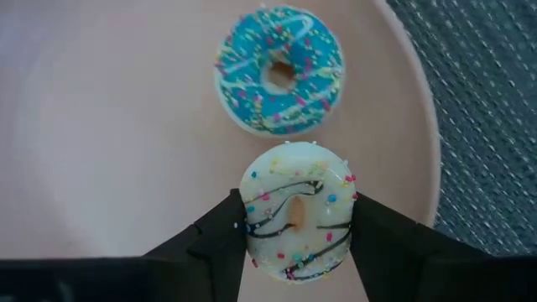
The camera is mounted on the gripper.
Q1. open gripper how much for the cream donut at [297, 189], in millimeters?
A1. Approx. 36 mm.

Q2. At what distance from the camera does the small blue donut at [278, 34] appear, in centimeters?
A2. Approx. 9.5 cm.

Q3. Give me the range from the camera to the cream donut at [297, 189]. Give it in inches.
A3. Approx. 3.6 in.

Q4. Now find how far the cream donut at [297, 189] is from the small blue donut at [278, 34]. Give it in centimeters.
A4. Approx. 5.4 cm.

